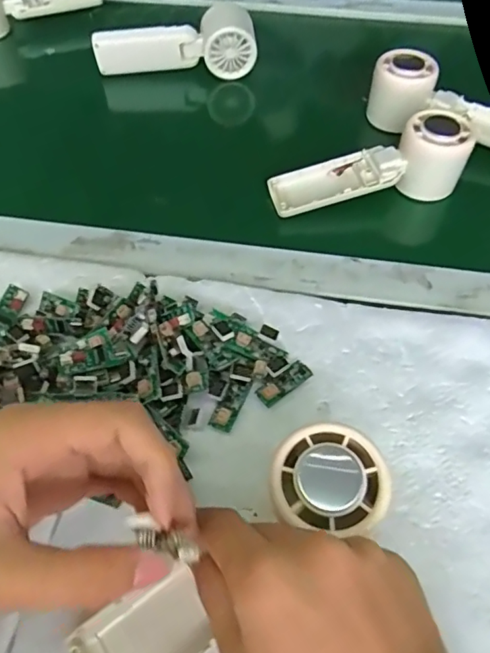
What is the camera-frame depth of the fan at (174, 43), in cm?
54.6
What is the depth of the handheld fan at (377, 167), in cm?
42.2
